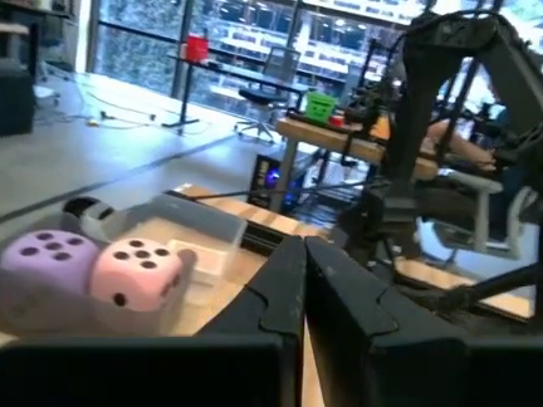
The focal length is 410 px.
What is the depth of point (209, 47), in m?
4.903
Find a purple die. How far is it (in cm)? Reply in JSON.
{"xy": [42, 274], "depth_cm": 39.7}
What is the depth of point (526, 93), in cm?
42.4
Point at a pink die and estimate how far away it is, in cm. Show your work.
Position in the image: (137, 278)
Endpoints: (99, 256), (169, 291)
Span in pixels = sqrt((169 - 99)^2 + (291 - 256)^2) = 78 px
Actual span ≈ 8.5 cm
Depth = focal length * actual span / span in pixels = 410 * 8.5 / 78 = 44.7 cm
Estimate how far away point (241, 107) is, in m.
4.985
